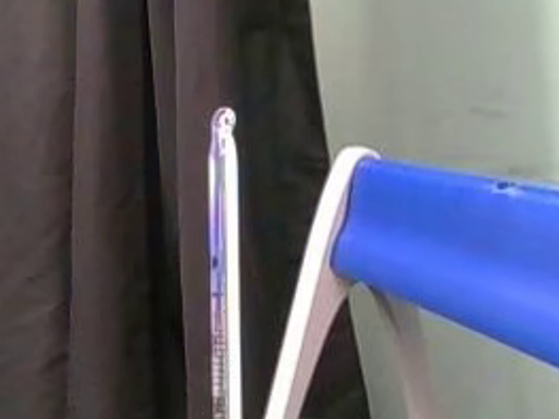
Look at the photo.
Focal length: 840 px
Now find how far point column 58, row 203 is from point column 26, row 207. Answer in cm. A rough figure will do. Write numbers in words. Five centimetres
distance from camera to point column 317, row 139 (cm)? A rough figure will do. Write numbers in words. One hundred six centimetres
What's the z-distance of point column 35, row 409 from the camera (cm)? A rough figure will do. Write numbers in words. One hundred twelve centimetres
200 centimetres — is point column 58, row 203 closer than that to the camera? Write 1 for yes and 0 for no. 1
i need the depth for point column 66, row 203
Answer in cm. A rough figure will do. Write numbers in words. One hundred eight centimetres
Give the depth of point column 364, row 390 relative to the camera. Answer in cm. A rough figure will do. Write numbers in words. One hundred twenty centimetres
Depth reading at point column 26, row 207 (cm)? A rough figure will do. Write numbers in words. One hundred nine centimetres
